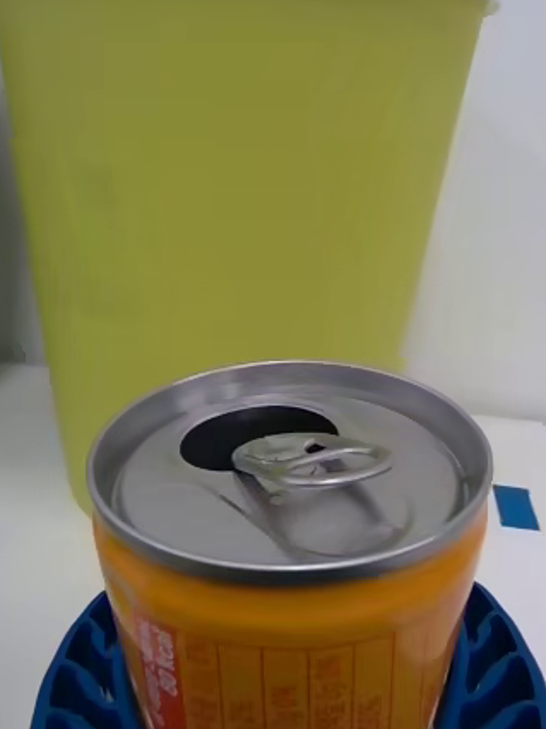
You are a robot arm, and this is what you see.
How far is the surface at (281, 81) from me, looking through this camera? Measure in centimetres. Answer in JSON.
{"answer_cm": 20.9}

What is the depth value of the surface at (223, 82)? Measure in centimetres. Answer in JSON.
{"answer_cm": 20.8}

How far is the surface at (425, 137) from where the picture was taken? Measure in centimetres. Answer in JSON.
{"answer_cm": 24.3}

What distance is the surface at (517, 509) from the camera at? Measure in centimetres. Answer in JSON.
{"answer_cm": 34.3}

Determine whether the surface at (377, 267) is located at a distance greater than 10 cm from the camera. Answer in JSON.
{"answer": true}

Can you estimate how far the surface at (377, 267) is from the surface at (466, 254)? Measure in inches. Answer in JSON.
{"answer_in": 6.4}

